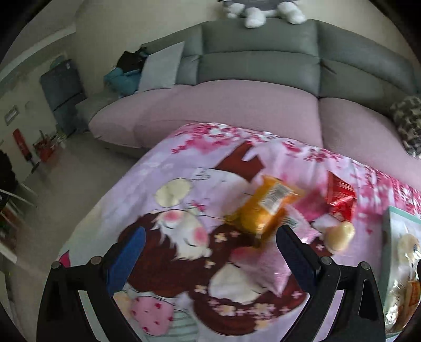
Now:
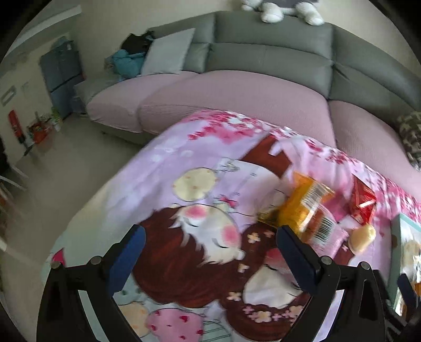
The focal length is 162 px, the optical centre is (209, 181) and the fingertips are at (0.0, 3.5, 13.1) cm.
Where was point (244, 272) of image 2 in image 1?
[210, 268]
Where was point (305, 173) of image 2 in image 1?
[275, 175]
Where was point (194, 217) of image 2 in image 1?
[169, 221]
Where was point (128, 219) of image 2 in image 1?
[120, 224]
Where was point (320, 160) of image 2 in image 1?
[297, 161]
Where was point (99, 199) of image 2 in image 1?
[97, 209]
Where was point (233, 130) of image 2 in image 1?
[211, 141]
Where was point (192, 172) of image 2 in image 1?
[171, 183]
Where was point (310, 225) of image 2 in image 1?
[271, 225]
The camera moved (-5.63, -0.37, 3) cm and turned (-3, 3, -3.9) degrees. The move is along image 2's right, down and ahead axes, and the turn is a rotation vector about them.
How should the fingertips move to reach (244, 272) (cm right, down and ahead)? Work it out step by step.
In image 1: (210, 268)
Lens distortion: too large to triangulate
Depth ≈ 16.2 cm
Right of the camera ≈ 4.0 cm
Down from the camera ≈ 10.5 cm
From the fingertips = (right, down, depth) - fingertips = (4.0, 10.5, 16.2) - (0.0, 3.5, 13.1) = (4.0, 7.0, 3.1) cm
Between the fingers? no
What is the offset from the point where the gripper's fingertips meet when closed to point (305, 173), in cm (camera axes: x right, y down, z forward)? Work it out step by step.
In image 1: (275, 175)
Lens distortion: too large to triangulate
Depth ≈ 23.8 cm
Right of the camera ≈ 16.0 cm
Down from the camera ≈ -1.3 cm
From the fingertips = (right, down, depth) - fingertips = (16.0, -1.3, 23.8) - (0.0, 3.5, 13.1) = (16.0, -4.8, 10.7) cm
Between the fingers? no
